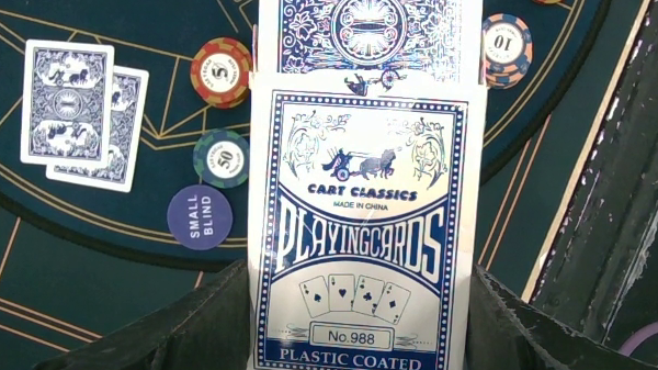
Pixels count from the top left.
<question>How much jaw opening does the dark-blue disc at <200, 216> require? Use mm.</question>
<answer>About 47 millimeters across.</answer>
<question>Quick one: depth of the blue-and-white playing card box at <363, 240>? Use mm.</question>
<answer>Estimated at 126 millimeters.</answer>
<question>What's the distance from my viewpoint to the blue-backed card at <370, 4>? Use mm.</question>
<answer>Close to 131 millimeters.</answer>
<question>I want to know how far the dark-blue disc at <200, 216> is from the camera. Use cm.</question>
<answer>It's about 33.8 centimeters away.</answer>
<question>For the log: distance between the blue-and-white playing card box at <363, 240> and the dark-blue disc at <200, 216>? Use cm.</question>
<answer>I'd say 24.7 centimeters.</answer>
